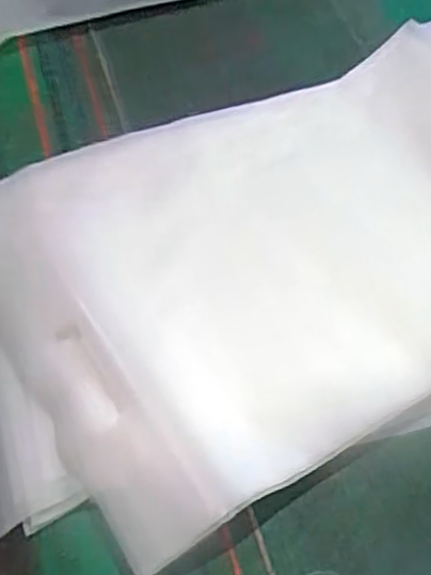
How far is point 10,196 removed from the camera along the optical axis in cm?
54.0

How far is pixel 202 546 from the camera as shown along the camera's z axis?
14.06 inches

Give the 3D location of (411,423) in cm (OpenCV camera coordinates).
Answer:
(11.4, 8.0, 38.9)

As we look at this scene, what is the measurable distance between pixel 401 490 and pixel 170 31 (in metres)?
0.54

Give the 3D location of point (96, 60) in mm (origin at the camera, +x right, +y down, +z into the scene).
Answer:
(-105, -206, 700)

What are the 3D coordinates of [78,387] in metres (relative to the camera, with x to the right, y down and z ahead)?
(-0.079, 0.061, 0.424)

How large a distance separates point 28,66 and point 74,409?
334mm

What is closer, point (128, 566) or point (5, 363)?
point (128, 566)

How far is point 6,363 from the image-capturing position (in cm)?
44.5

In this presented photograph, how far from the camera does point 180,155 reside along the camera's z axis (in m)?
0.54

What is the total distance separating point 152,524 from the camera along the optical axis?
14.36 inches

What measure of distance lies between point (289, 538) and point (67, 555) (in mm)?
118

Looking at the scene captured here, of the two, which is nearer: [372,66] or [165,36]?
[372,66]

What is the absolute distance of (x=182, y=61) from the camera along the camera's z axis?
0.79 m

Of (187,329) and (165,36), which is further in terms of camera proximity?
(165,36)

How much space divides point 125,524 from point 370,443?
5.60 inches

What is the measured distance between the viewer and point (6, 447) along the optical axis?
1.393 feet

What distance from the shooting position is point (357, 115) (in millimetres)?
539

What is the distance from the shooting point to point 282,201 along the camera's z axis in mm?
512

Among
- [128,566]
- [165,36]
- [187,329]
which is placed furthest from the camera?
[165,36]

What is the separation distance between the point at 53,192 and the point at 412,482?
0.33 meters

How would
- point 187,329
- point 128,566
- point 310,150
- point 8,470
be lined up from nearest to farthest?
point 128,566, point 8,470, point 187,329, point 310,150

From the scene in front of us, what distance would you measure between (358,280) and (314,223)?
2.14 inches
